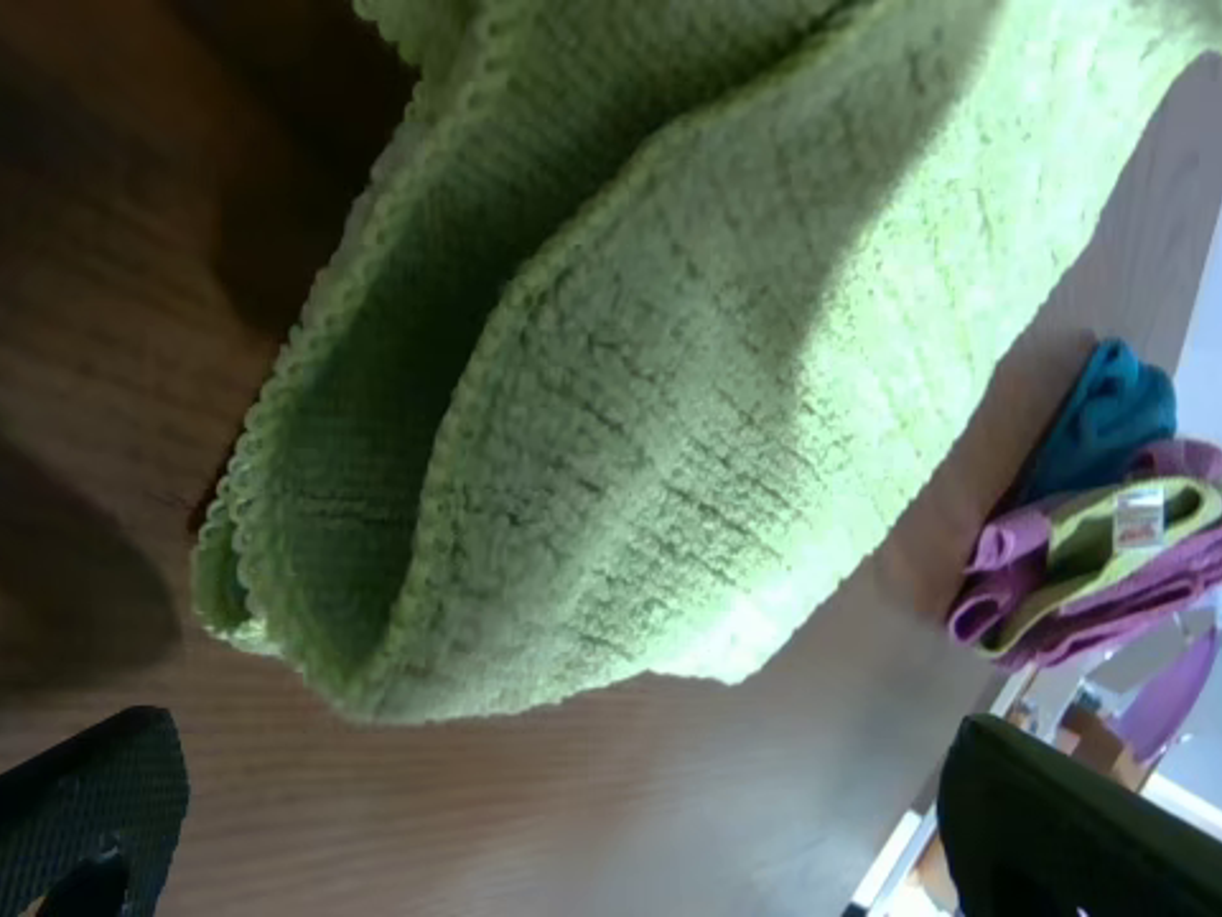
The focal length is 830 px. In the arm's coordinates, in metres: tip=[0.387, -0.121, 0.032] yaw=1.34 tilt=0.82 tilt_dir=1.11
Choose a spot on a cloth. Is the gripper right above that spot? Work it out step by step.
Cloth: at (726, 215)
Where the gripper would land: (513, 725)
Offset right in the picture: about 0.035 m
Offset up in the picture: about 0.053 m
Picture right, in the arm's axes = (cos(yaw), sin(yaw)) = (cos(1.34), sin(1.34)) = (0.229, 0.973)
Picture up, in the arm's axes = (-sin(yaw), cos(yaw)) = (-0.973, 0.229)
Move = offset right * picture right + offset up * picture up = 0.035 * (0.229, 0.973) + 0.053 * (-0.973, 0.229) = (-0.044, 0.046) m
New position = tip + move = (0.387, -0.121) + (-0.044, 0.046) = (0.343, -0.075) m
Length of the move = sqrt((-0.044)^2 + 0.046^2) = 0.064 m
Lined up (within 0.02 m)? 0.064 >= 0.02, so no
